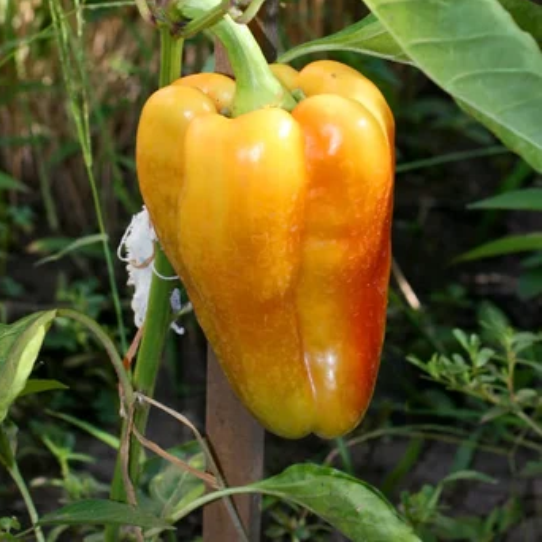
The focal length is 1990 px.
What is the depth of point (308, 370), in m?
0.648
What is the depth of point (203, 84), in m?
0.645
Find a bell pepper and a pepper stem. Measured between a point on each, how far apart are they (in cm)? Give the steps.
Bell pepper: at (279, 235), depth ≈ 61.9 cm
Pepper stem: at (236, 49), depth ≈ 62.3 cm
Gap across the image ≈ 5.9 cm
Depth gap = 62.3 − 61.9 = 0.4 cm
Total distance = √(gap across the image² + depth gap²) = √(5.9² + 0.4²) = 5.9 cm
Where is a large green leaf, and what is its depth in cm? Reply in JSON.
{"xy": [333, 503], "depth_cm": 65.6}
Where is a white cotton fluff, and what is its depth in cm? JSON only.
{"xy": [138, 260], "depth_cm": 70.0}
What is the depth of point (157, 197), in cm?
64.0
